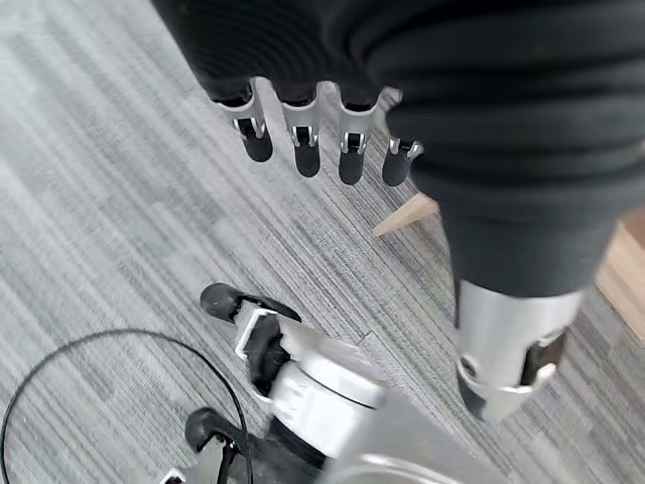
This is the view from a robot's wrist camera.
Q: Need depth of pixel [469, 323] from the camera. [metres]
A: Approximately 0.073 m.
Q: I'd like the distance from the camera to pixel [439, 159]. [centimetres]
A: 6.2 cm from the camera.
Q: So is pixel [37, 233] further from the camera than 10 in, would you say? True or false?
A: true
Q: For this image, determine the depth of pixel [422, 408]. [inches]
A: Its depth is about 24.6 in.
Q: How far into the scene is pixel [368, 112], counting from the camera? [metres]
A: Its depth is about 0.147 m.
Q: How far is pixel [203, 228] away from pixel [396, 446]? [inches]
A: About 20.9 in.
